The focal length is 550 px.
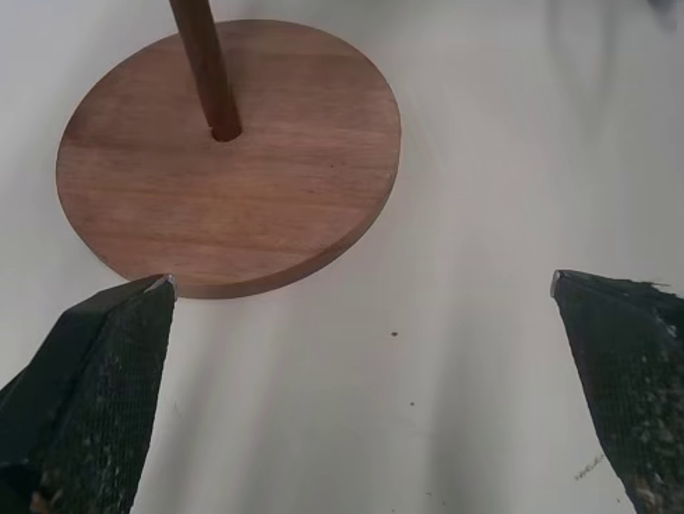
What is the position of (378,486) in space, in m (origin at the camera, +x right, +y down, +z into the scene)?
(0.011, 0.068, 0.166)

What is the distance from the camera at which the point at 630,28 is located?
0.838 ft

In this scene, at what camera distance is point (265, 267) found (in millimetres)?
192

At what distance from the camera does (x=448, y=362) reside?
183 mm

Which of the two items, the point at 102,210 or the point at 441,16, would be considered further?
the point at 441,16

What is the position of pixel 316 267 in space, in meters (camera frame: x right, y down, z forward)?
(-0.009, 0.004, 0.198)

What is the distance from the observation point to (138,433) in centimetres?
8.1

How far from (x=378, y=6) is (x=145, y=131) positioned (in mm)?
133

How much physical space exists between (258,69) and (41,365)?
0.654 ft

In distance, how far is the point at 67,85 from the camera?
0.839ft

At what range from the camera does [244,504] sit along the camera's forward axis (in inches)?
6.45

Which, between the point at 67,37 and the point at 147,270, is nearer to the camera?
the point at 147,270

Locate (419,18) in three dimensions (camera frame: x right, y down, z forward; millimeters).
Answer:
(38, -116, 266)

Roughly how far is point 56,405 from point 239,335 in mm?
129

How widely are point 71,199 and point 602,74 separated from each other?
0.23 m

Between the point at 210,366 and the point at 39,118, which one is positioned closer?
the point at 210,366

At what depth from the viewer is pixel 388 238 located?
20.7cm

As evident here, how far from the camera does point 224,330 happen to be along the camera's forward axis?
191mm

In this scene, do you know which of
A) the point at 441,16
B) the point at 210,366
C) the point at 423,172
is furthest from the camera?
the point at 441,16

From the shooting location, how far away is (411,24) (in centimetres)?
26.5

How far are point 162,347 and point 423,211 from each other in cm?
13.7

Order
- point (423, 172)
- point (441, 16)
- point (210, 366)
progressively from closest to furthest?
point (210, 366) < point (423, 172) < point (441, 16)

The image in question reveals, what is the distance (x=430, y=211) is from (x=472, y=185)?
2.1 centimetres
